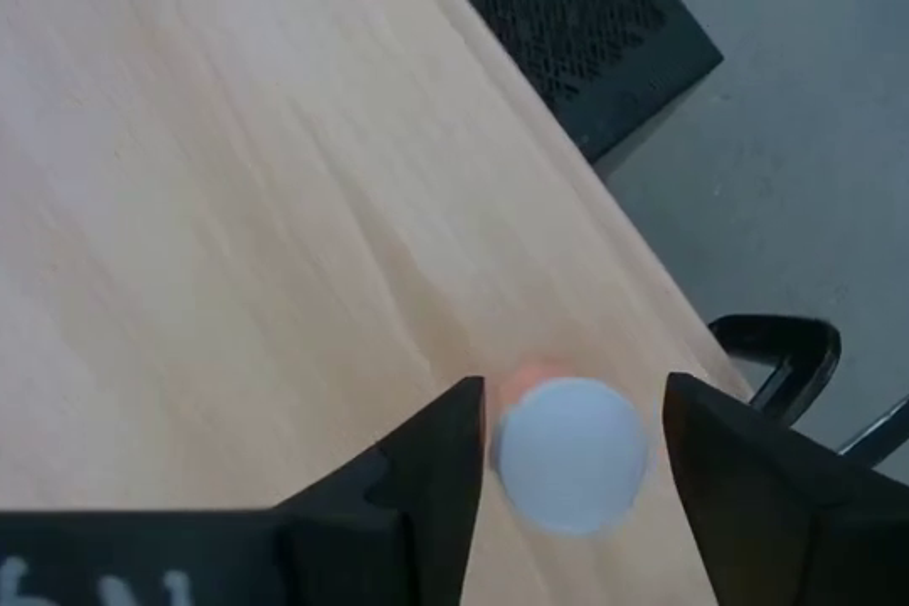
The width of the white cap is 2.7 cm.
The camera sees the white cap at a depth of 9.2 cm.
